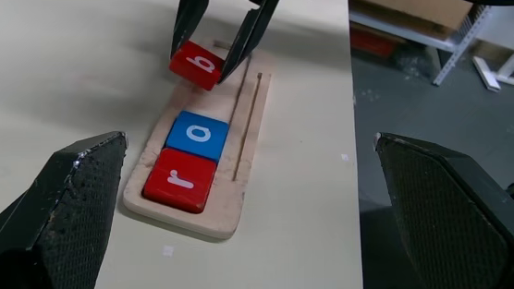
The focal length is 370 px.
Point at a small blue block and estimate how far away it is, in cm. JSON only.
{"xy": [196, 135], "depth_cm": 22.0}
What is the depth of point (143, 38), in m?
0.299
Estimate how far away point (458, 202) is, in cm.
6.9
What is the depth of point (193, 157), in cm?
20.9
